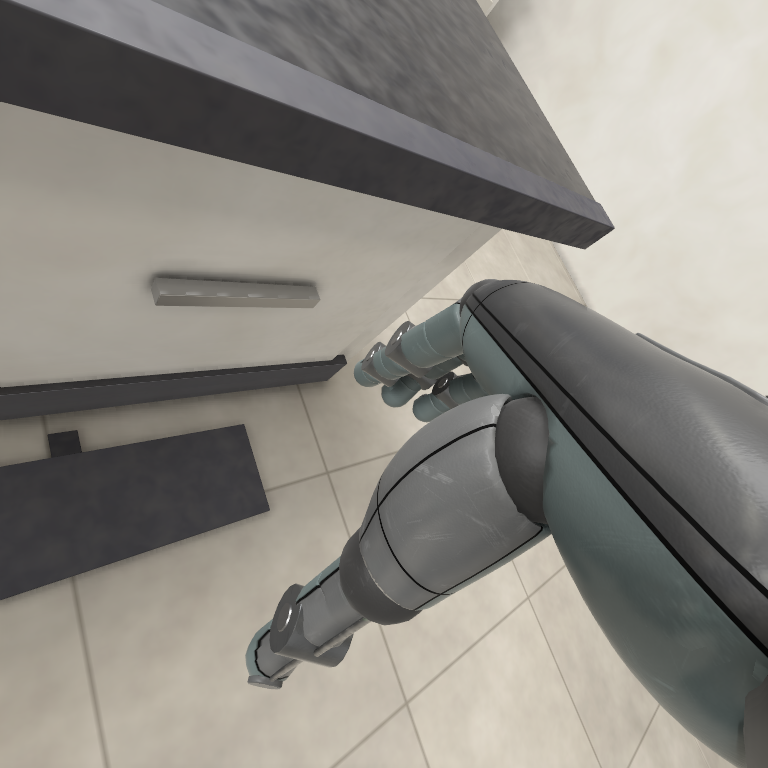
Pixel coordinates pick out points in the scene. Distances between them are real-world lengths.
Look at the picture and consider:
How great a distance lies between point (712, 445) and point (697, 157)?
328.3 cm

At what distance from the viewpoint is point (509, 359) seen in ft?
0.33

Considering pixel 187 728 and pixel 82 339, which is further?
pixel 187 728

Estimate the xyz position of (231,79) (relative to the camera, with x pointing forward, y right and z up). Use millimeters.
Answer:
(318, -111, 221)

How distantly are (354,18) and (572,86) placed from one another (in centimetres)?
318.7

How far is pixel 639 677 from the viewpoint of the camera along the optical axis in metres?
0.07

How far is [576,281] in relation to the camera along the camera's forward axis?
3074 millimetres

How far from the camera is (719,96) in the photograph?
241.2 centimetres

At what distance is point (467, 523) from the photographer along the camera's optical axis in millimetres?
89

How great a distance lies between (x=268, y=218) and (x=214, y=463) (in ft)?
2.12

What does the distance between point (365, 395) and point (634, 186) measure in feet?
8.07

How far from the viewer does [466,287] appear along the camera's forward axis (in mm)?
2146

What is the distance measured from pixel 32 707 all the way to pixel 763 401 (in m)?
1.04

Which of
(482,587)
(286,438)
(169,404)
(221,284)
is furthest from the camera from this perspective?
(482,587)

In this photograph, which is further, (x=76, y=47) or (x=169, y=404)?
(x=169, y=404)

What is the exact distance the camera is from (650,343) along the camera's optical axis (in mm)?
92

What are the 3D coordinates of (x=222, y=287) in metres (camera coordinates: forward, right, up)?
(0.696, -0.257, 0.153)

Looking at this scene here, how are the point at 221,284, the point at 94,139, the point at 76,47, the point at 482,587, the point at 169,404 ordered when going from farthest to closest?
the point at 482,587
the point at 169,404
the point at 221,284
the point at 94,139
the point at 76,47

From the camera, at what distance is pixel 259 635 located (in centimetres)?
14.9

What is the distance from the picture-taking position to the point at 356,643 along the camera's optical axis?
1.07m

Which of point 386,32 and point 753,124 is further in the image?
point 753,124

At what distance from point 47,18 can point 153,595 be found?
3.032 ft

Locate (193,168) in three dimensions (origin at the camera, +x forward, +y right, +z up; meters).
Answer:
(0.494, -0.215, 0.243)
